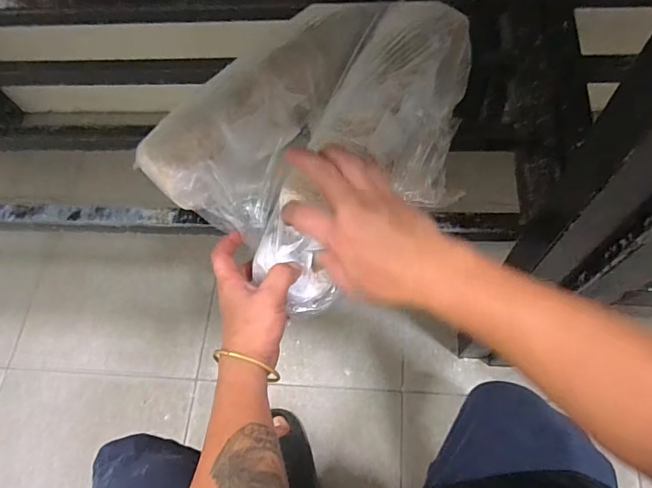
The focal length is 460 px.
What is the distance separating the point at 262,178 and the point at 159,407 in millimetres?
570

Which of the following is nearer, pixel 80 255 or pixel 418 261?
pixel 418 261

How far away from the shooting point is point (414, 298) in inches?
14.11

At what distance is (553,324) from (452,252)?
0.288 feet

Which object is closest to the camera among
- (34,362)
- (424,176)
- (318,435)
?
(424,176)

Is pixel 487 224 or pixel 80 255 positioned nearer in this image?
pixel 487 224

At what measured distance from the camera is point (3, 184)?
115.7cm

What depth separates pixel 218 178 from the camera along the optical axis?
48.8 centimetres

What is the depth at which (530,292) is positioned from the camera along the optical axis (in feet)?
1.075

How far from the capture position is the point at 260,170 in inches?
20.14

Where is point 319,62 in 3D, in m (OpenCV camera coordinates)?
(-0.006, -0.206, 0.526)

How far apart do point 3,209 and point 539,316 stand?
1.959ft

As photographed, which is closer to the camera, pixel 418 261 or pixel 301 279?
pixel 418 261

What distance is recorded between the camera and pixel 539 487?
0.430 meters

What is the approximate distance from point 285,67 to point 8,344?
868mm

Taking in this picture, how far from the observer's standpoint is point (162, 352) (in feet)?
2.994

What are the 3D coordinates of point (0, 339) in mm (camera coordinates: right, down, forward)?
(-676, 200, 967)

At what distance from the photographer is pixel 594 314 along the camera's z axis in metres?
0.308

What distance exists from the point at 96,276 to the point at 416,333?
68.1cm

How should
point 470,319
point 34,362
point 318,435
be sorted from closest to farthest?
point 470,319, point 318,435, point 34,362

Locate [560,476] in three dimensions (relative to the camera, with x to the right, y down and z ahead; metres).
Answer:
(0.244, 0.241, 0.457)

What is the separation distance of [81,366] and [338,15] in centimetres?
80.8

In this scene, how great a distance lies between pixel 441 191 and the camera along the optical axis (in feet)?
1.616
